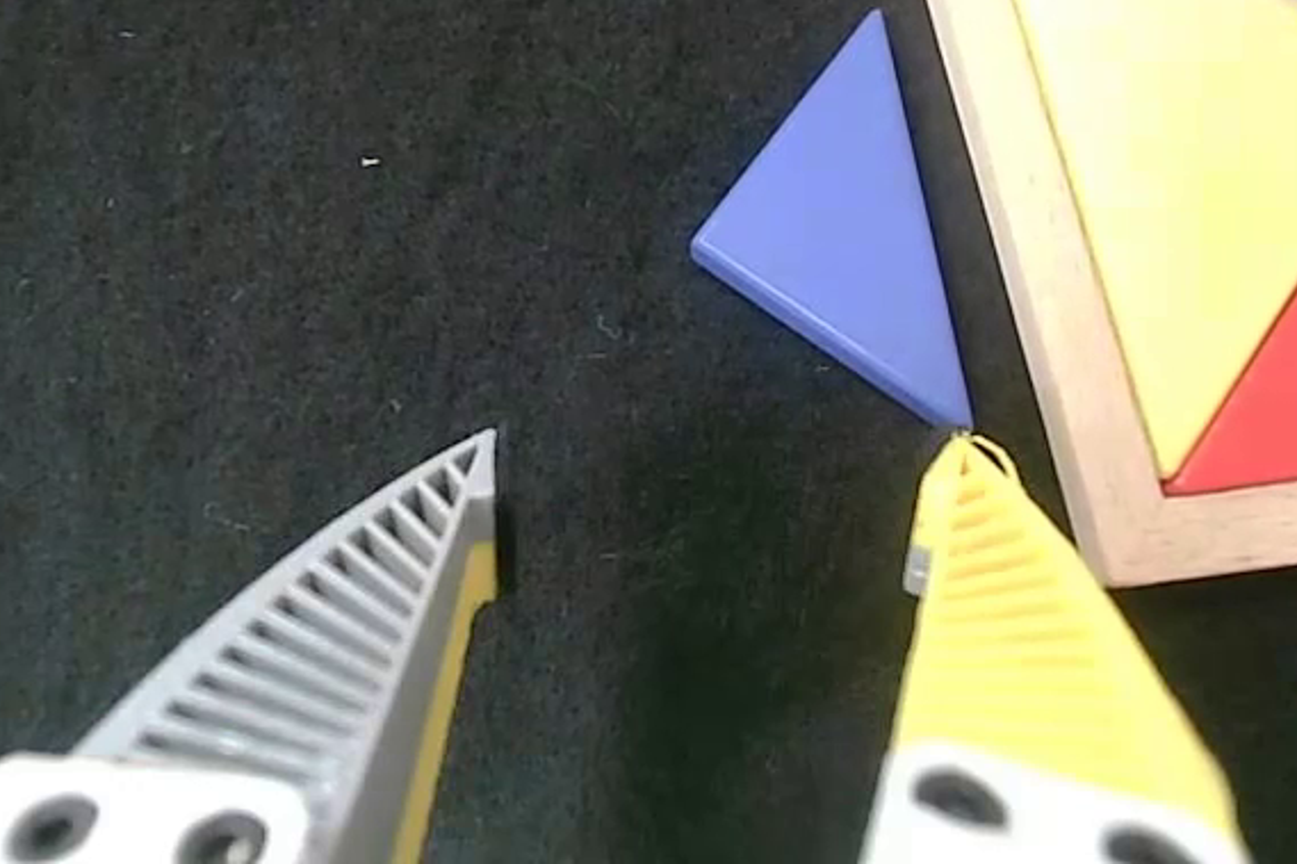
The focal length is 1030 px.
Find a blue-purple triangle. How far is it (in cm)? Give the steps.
Location: (835, 226)
Edge pixels: (701, 268), (928, 217)
Span in pixels = √((928 - 701)² + (268 - 217)²) = 233 px
True span ≈ 3.3 cm
Distance from the camera = focal length × true span / span in pixels = 1030 × 3.3 / 233 = 14.6 cm
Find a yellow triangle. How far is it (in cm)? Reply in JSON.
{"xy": [1177, 112], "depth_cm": 14.8}
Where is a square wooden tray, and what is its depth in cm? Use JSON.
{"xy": [994, 112], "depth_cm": 15.1}
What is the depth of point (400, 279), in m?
0.16
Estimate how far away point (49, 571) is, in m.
0.16
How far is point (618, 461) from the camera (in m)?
0.15
